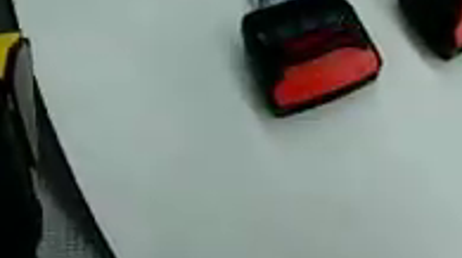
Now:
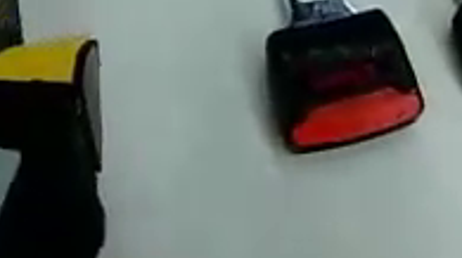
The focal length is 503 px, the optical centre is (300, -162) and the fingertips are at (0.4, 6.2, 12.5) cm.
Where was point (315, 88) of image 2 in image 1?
[286, 53]
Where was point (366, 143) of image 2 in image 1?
[337, 100]
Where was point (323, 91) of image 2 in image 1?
[292, 54]
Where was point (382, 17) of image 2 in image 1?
out of view
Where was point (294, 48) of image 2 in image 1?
[266, 28]
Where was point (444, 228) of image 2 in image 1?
[417, 166]
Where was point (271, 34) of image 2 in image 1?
[243, 17]
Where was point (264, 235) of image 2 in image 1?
[261, 190]
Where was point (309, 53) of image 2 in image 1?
[279, 30]
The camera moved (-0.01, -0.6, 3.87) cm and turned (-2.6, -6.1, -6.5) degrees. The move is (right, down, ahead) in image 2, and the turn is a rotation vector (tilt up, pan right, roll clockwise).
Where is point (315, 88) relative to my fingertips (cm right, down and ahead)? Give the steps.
Match in image 1: (286, 53)
Lens distortion: too large to triangulate
Depth by eye ≈ 15.5 cm
Right of the camera ≈ 0.5 cm
Down from the camera ≈ 8.5 cm
Offset = (right, down, depth) - fingertips = (0.5, 8.5, 15.5) - (0.4, 6.2, 12.5) = (0.1, 2.3, 3.0) cm
Between the fingers? no
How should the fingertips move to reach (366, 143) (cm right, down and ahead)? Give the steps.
Match in image 1: (337, 100)
Lens distortion: too large to triangulate
Depth by eye ≈ 16.0 cm
Right of the camera ≈ 2.4 cm
Down from the camera ≈ 11.3 cm
Offset = (right, down, depth) - fingertips = (2.4, 11.3, 16.0) - (0.4, 6.2, 12.5) = (2.0, 5.1, 3.5) cm
Between the fingers? no
